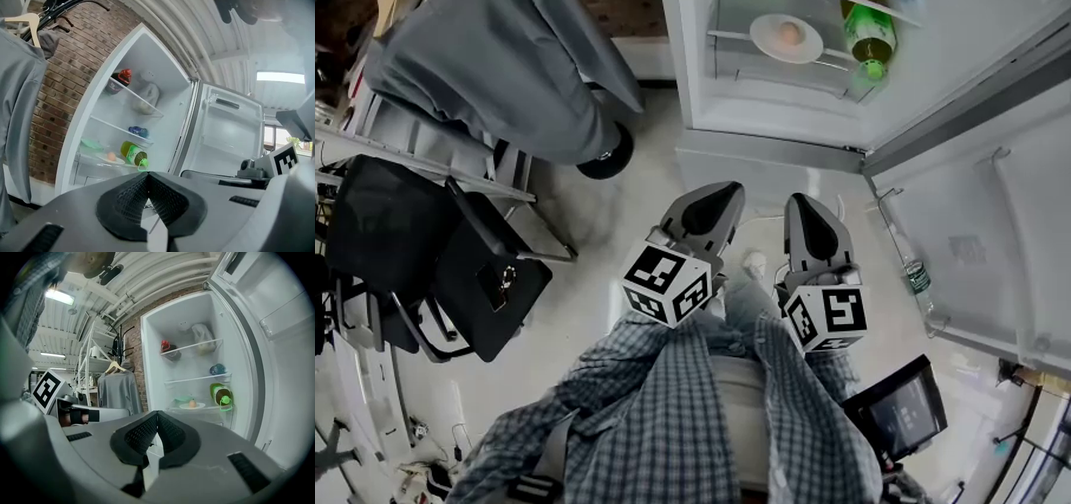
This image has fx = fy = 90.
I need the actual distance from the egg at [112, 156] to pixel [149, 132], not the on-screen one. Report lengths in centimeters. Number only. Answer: 32.7
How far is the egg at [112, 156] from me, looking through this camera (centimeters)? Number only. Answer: 39.7
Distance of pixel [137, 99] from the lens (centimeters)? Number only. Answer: 66.3
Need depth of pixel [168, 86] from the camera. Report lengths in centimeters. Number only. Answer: 63.5
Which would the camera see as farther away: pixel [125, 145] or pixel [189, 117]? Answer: pixel [125, 145]
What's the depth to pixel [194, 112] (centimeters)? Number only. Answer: 49.0
